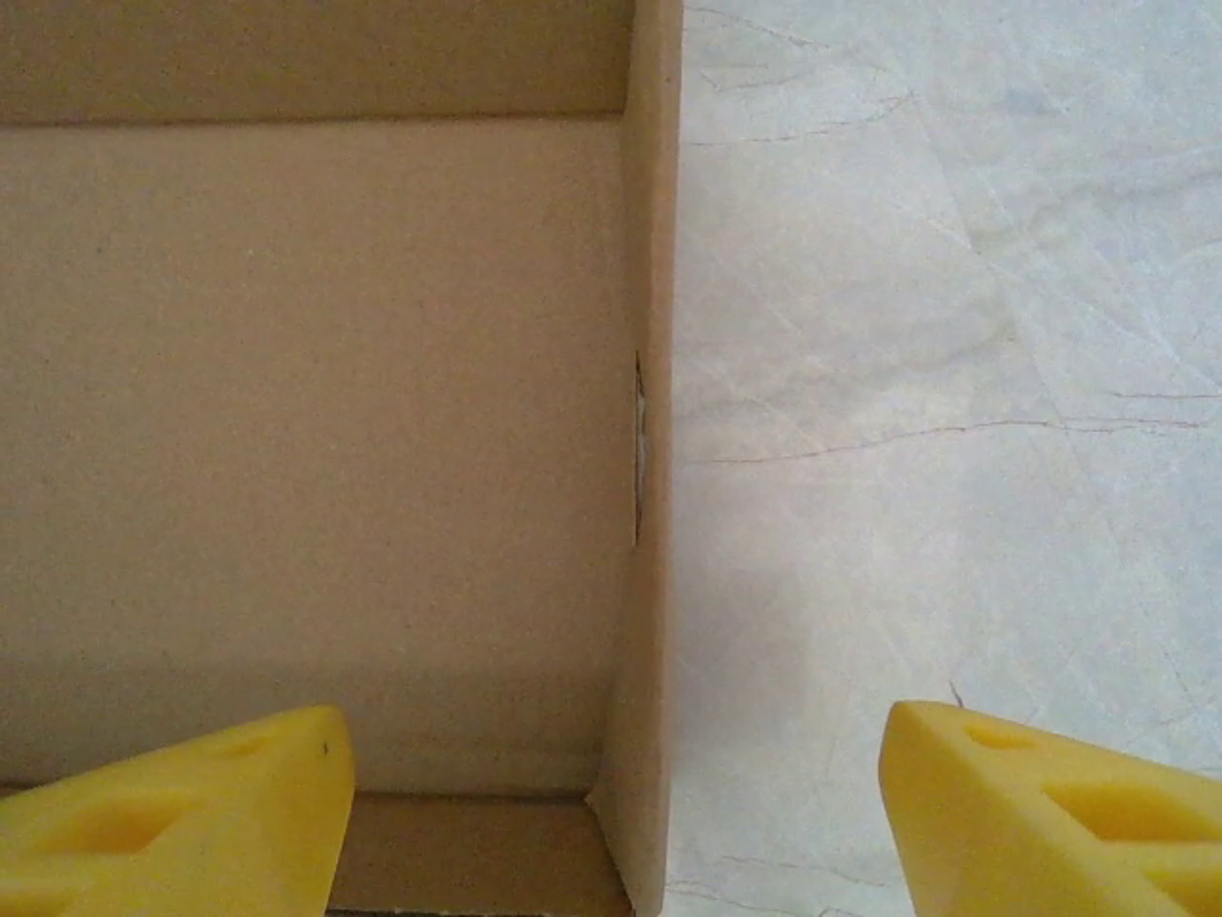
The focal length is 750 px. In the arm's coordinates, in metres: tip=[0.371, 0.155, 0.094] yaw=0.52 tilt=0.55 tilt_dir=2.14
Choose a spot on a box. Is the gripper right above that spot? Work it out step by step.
Box: at (337, 258)
Going straight down, the gripper lands at: (622, 657)
Gap right in the picture ≈ -0.068 m
Gap up in the picture ≈ 0.092 m
Picture right, in the arm's axes = (cos(yaw), sin(yaw)) = (cos(0.52), sin(0.52)) = (0.868, 0.497)
Picture up, in the arm's axes = (-sin(yaw), cos(yaw)) = (-0.497, 0.868)
Move = gap right * picture right + gap up * picture up = -0.068 * (0.868, 0.497) + 0.092 * (-0.497, 0.868) = (-0.105, 0.046) m
New position = tip + move = (0.371, 0.155) + (-0.105, 0.046) = (0.266, 0.201) m
Distance to move = sqrt((-0.105)^2 + 0.046^2) = 0.115 m
Lined up (within 0.02 m)? 0.115 >= 0.02, so no
